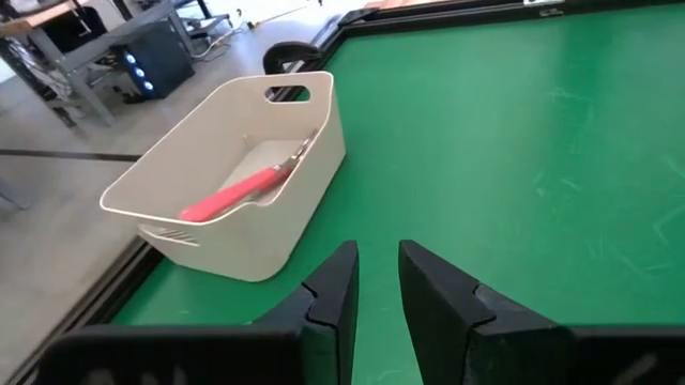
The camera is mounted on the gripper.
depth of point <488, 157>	12.3 inches
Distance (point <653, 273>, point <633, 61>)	10.5 inches
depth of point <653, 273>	8.1 inches
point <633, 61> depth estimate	14.1 inches
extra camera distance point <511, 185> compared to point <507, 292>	2.4 inches
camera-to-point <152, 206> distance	11.9 inches
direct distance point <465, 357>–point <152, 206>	12.1 inches
